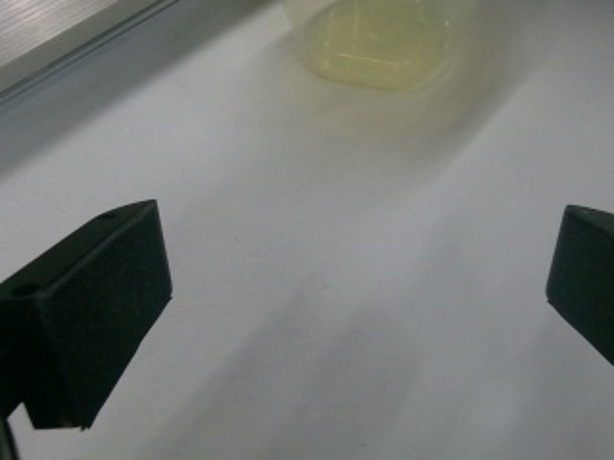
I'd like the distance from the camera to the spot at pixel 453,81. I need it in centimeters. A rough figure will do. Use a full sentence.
Measured from the camera, the spot at pixel 453,81 is 18 cm away.

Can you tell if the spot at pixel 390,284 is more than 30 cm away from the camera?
No

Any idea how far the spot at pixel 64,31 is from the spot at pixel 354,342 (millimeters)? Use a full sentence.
The direct distance between the spot at pixel 64,31 and the spot at pixel 354,342 works out to 191 mm.

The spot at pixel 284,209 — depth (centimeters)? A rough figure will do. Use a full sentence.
In this image, the depth of the spot at pixel 284,209 is roughly 16 cm.

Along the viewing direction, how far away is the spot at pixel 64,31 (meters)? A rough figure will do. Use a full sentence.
The spot at pixel 64,31 sits 0.20 m from the camera.

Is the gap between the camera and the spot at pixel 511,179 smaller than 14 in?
Yes

